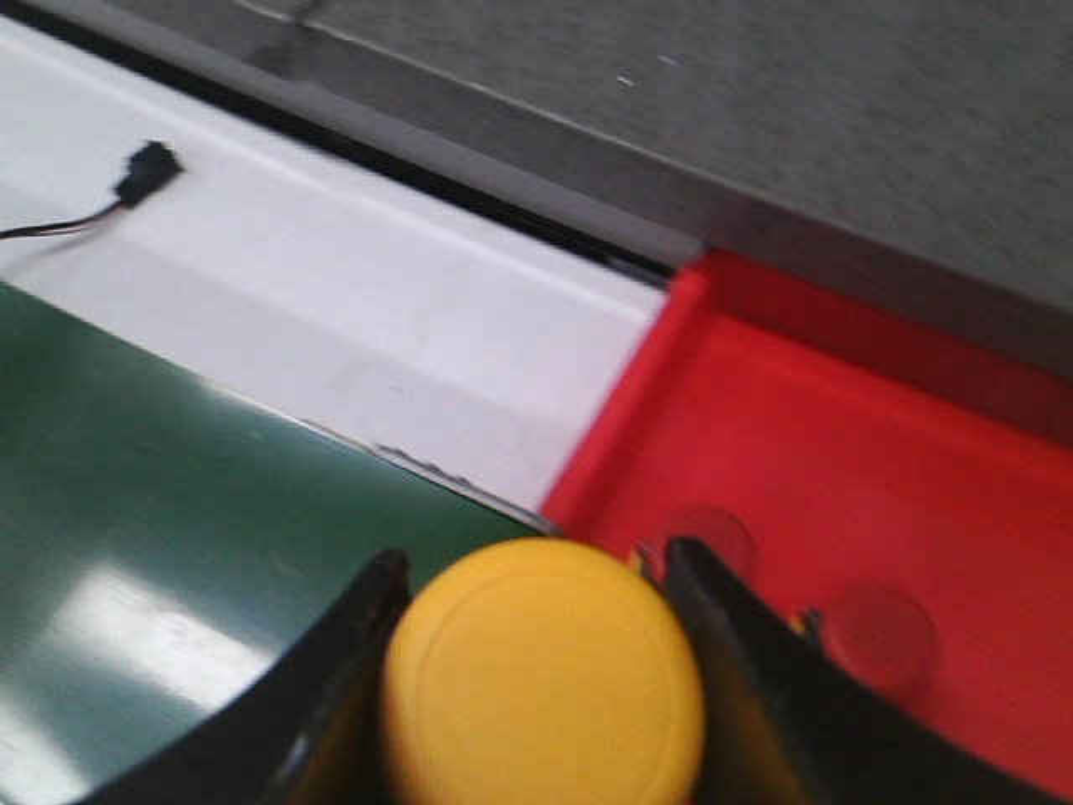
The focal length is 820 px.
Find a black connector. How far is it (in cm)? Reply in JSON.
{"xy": [155, 166], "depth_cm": 45.8}
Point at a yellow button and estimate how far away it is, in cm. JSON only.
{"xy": [542, 680], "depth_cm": 8.8}
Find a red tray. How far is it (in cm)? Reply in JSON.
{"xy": [889, 460], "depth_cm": 39.3}
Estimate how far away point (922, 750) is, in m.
0.066
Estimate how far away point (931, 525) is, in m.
0.377
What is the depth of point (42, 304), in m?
0.336
